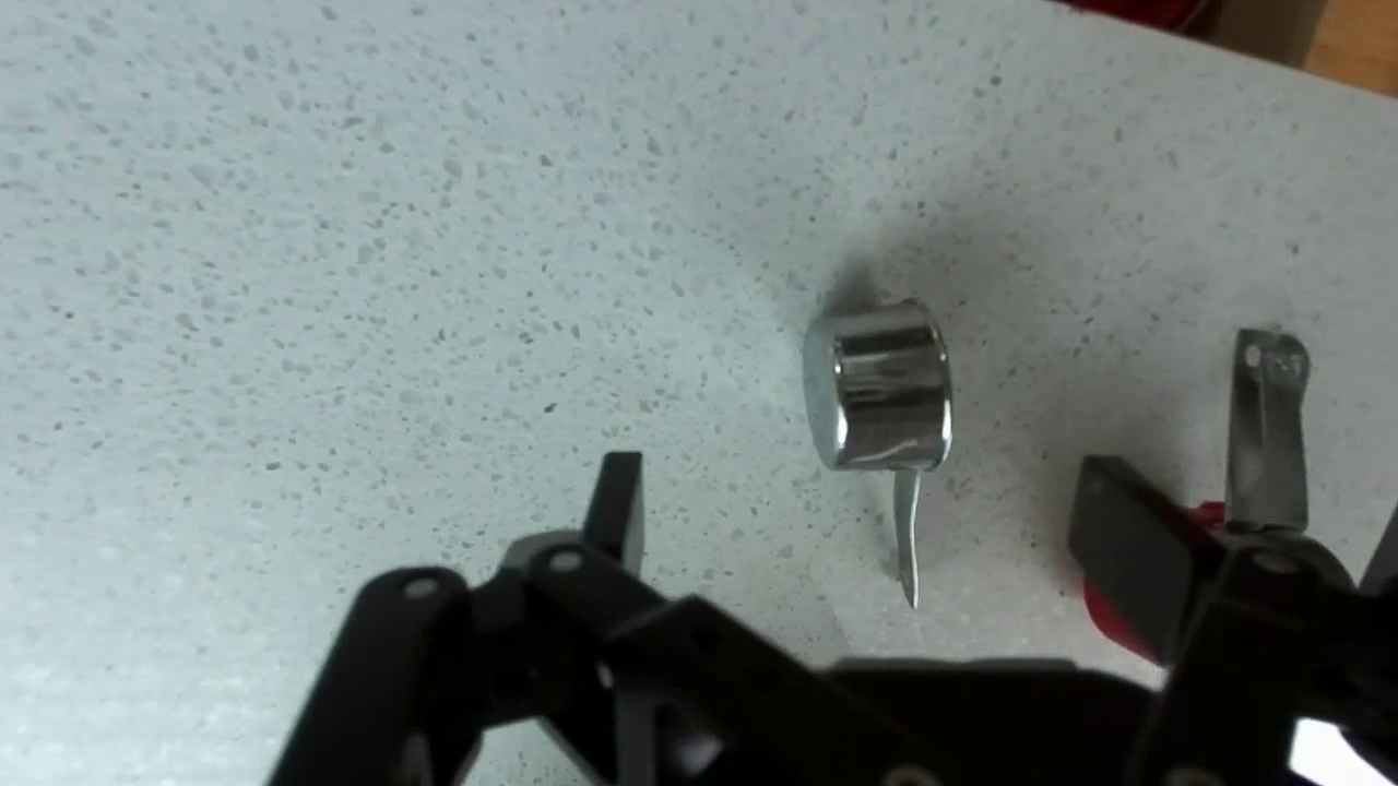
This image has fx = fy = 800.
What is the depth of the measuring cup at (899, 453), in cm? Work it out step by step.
Physical span ≈ 3.8 cm
Edges: (821, 461), (949, 449)
Span in pixels = √((949 - 821)² + (461 - 449)²) = 129 px
Distance from the camera = focal length × physical span / span in pixels = 800 × 3.8 / 129 = 23.6 cm
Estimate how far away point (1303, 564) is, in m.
0.115
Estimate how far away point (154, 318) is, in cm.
21.8
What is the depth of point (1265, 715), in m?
0.079
